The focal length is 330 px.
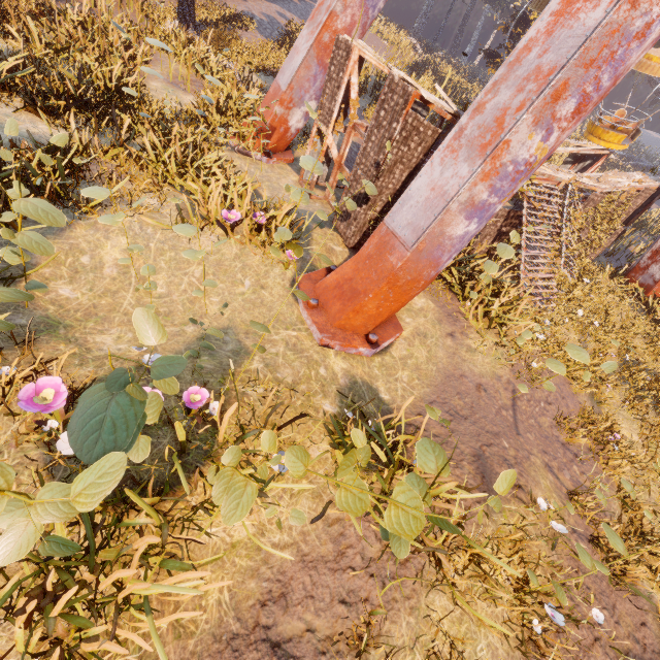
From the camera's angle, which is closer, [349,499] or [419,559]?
[349,499]

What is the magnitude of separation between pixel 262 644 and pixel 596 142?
17.3 metres

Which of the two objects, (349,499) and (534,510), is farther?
(534,510)

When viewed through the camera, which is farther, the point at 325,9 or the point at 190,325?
the point at 325,9

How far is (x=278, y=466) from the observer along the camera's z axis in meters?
4.39

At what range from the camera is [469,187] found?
221 inches

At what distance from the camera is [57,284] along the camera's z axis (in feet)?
19.0

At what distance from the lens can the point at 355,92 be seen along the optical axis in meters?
8.97

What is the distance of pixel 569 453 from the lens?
7.43 m

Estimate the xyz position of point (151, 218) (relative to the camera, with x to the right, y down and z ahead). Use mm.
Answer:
(-3997, -2499, 7371)

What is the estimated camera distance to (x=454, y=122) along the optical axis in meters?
7.45

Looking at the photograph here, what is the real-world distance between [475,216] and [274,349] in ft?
14.5

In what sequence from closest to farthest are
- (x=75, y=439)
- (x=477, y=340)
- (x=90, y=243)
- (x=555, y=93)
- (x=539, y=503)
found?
(x=75, y=439), (x=555, y=93), (x=539, y=503), (x=90, y=243), (x=477, y=340)

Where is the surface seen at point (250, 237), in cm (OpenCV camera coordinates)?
(-186, -215, 768)

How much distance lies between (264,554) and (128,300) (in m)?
4.93

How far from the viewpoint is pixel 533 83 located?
16.6ft

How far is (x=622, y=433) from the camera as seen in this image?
8852 mm

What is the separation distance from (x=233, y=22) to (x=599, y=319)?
23548 mm

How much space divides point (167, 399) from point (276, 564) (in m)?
2.60

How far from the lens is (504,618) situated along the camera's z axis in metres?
4.37

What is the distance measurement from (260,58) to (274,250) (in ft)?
58.8

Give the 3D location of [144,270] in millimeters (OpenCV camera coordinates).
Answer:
(-2956, -947, 5270)

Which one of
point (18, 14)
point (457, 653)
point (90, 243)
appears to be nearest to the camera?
point (457, 653)
